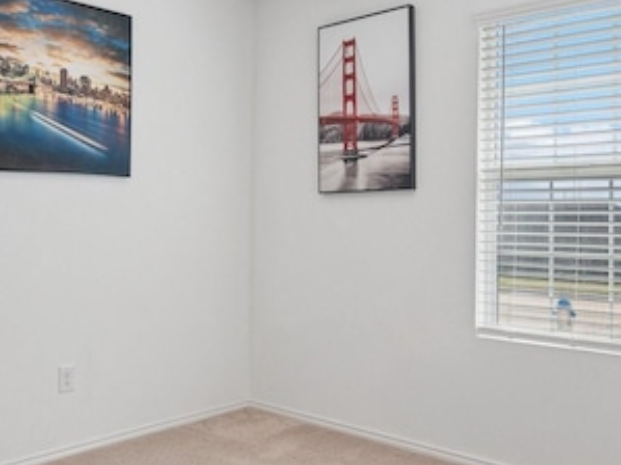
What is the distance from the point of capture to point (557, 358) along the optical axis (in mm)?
3052

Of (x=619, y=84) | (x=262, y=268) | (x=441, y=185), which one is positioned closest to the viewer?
(x=619, y=84)

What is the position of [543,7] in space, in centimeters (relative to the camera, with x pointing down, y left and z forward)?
(-90, -94, 313)

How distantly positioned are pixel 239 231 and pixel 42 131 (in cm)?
126

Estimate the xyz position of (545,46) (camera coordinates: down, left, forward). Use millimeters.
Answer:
(-753, -956, 3150)

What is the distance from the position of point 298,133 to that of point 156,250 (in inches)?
37.8

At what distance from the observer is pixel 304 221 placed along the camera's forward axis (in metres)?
4.05

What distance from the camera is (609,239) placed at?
9.61 ft

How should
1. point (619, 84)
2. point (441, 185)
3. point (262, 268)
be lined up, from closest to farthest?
point (619, 84) → point (441, 185) → point (262, 268)

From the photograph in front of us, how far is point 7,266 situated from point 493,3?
234 cm

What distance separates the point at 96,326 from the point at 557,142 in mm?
2209

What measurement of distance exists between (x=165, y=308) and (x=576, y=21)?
2317mm

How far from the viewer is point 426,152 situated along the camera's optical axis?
3.51m

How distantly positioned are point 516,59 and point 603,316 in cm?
113

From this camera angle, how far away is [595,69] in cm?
299

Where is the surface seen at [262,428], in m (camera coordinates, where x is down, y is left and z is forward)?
(1.00, 0.24, 3.87)

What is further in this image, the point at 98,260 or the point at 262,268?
the point at 262,268

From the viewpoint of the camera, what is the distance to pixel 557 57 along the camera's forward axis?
3.11 m

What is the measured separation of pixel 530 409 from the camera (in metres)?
3.13

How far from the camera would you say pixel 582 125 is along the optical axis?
302 centimetres

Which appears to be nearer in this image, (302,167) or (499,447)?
(499,447)

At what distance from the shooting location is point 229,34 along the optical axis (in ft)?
13.8

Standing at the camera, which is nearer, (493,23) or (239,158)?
(493,23)
